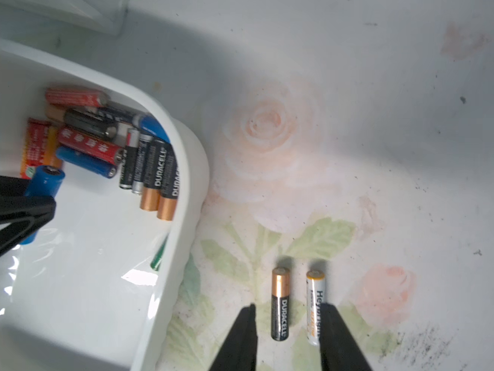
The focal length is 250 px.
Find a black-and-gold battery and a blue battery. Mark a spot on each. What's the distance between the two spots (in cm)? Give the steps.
Black-and-gold battery: pixel (282, 273), depth ~ 18.8 cm
Blue battery: pixel (91, 164), depth ~ 18.9 cm
Offset across the image ~ 16.2 cm
Depth offset = 18.9 - 18.8 = 0.1 cm
Distance = sqrt(offset across the image**2 + depth offset**2) = sqrt(16.2**2 + 0.1**2) = 16.2 cm
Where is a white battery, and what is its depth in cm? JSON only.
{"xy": [314, 277], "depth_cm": 18.7}
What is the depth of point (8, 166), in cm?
18.8
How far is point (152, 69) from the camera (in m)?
0.196
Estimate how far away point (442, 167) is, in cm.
18.8
